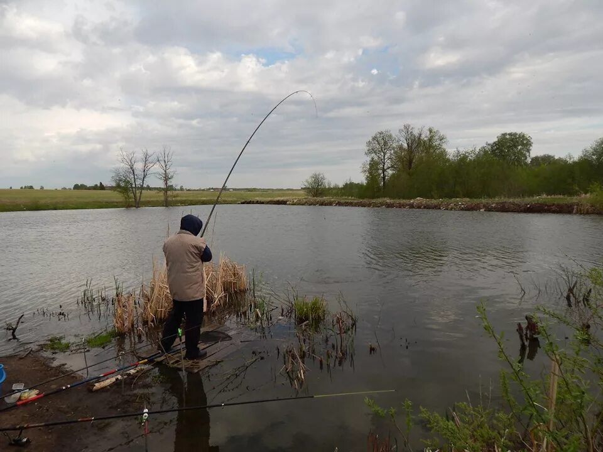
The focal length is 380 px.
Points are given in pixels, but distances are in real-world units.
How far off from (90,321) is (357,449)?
718cm

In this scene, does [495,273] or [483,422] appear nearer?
[483,422]

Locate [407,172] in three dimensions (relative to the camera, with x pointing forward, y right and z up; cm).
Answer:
(5591, 1547, 780)

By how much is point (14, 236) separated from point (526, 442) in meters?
29.1

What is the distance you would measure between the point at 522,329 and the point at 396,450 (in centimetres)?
443

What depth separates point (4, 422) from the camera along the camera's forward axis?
14.7 ft

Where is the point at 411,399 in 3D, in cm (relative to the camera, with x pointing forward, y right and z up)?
(540, 155, -244)

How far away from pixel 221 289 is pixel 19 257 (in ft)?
42.2

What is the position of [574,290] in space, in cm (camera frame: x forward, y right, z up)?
(1000, 709, -167)

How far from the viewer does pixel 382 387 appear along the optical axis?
5719 millimetres

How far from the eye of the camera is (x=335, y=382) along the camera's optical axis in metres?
5.90

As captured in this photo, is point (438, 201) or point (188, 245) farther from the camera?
point (438, 201)

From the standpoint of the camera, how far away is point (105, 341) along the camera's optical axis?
741 cm

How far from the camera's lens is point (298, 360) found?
6.14 metres

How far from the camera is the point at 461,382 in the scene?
582cm

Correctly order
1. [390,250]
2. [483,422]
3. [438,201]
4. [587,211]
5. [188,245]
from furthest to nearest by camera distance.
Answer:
1. [438,201]
2. [587,211]
3. [390,250]
4. [188,245]
5. [483,422]

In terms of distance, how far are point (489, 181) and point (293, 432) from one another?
47.5 meters

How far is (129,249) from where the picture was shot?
19328mm

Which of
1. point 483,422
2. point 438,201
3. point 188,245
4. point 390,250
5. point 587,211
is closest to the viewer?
point 483,422

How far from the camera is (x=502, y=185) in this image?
44688 mm

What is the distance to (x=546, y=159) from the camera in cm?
6869

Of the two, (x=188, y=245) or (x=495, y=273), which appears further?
(x=495, y=273)

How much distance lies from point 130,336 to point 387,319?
5472mm
